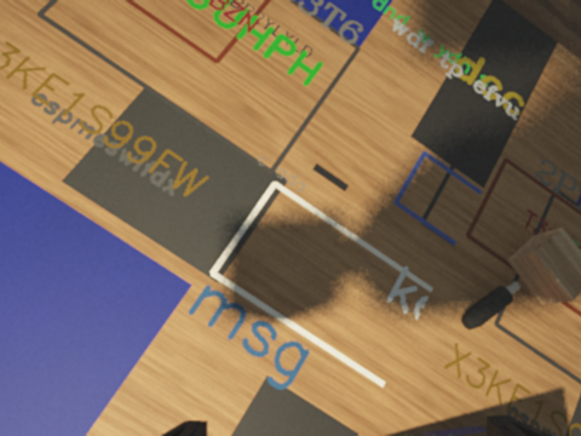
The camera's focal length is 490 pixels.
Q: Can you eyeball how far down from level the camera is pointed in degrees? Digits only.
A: 72
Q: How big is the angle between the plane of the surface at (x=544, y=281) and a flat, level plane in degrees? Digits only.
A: 90
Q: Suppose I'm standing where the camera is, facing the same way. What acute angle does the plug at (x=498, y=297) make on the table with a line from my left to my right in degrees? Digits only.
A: 32
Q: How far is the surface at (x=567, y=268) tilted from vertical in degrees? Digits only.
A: 90
